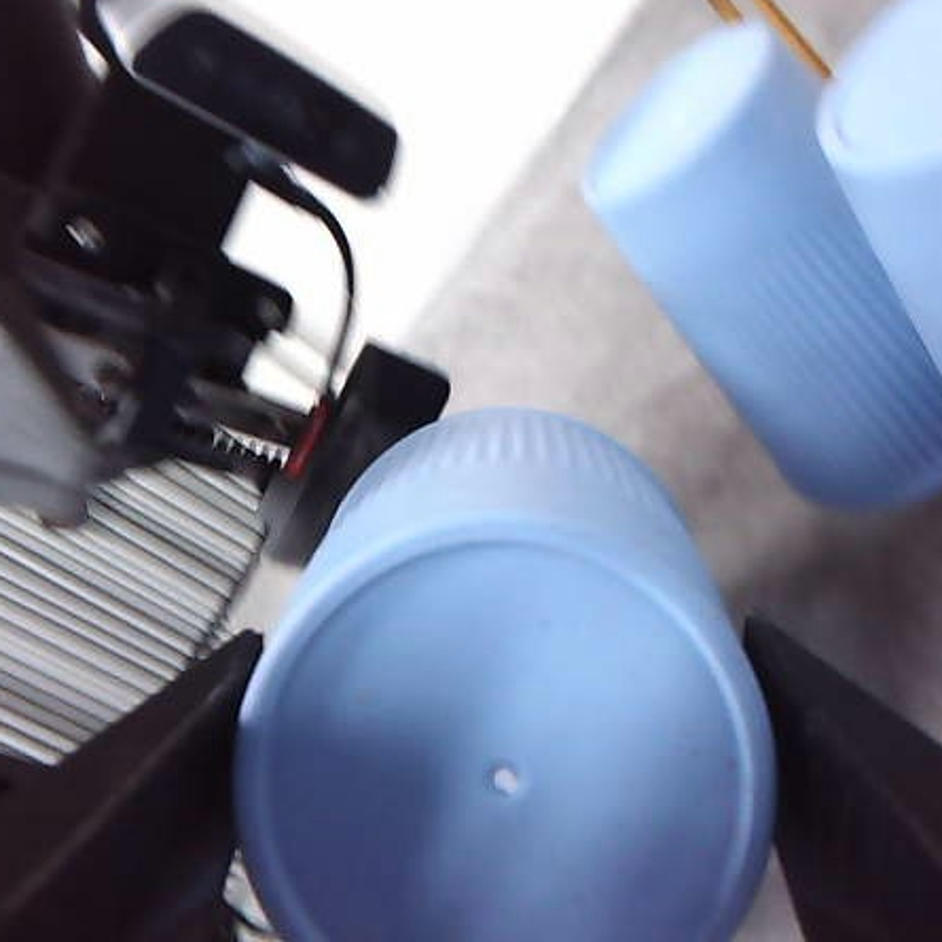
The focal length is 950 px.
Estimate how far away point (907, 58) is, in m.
0.164
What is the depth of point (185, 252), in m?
0.227
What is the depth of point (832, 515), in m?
0.328
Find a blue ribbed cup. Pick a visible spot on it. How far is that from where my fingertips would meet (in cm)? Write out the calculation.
Where the fingertips would meet: at (507, 660), depth ≈ 12.3 cm
Blue ribbed cup: at (710, 185), depth ≈ 21.4 cm
Ahead = object depth - fingertip depth = 21.4 - 12.3 = 9.1 cm
Right of the fingertips ≈ 4.6 cm
Down from the fingertips ≈ -8.5 cm
Distance = √(ahead² + right² + down²) = √(9.1² + 4.6² + (-8.5)²) = 13.3 cm
